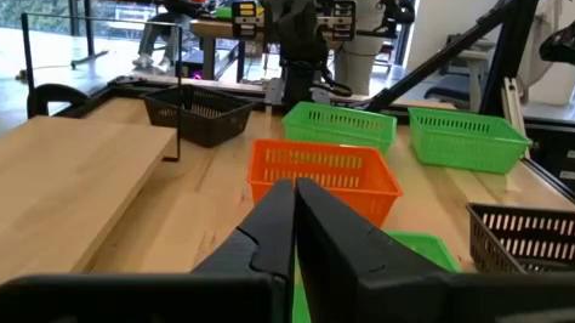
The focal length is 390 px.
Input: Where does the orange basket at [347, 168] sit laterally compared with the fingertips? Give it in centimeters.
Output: right 10.4
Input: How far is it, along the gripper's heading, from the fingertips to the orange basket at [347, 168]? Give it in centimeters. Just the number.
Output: 35.6
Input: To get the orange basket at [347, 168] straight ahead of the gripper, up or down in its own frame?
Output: down
